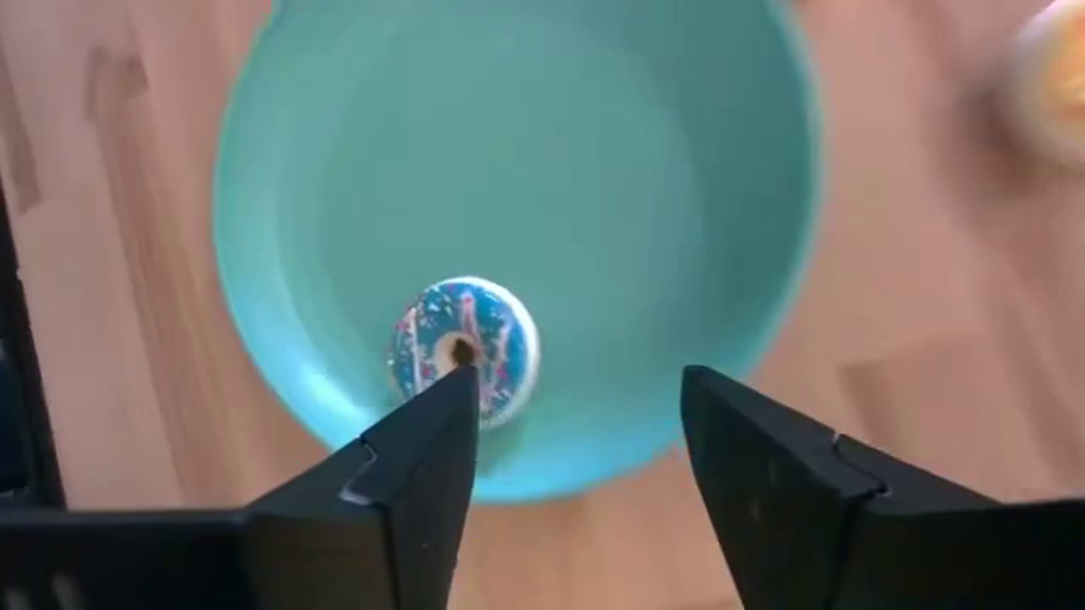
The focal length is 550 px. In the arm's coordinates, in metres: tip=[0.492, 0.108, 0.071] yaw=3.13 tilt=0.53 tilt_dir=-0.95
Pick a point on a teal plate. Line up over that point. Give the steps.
Teal plate: at (555, 146)
Going straight down, the gripper lands at: (644, 378)
Error right in the image ≈ -0.030 m
Error up in the image ≈ 0.078 m
Image right, in the arm's axes = (cos(yaw), sin(yaw)) = (cos(3.13), sin(3.13)) = (-1.000, 0.012)
Image up, in the arm's axes = (-sin(yaw), cos(yaw)) = (-0.012, -1.000)
Move = error right * image right + error up * image up = -0.030 * (-1.000, 0.012) + 0.078 * (-0.012, -1.000) = (0.029, -0.078) m
Goal = tip + move = (0.492, 0.108) + (0.029, -0.078) = (0.521, 0.030) m
Distance to move = sqrt(0.029^2 + (-0.078)^2) = 0.083 m
Lined up to begin with (within 0.02 m)? 0.083 >= 0.02, so no
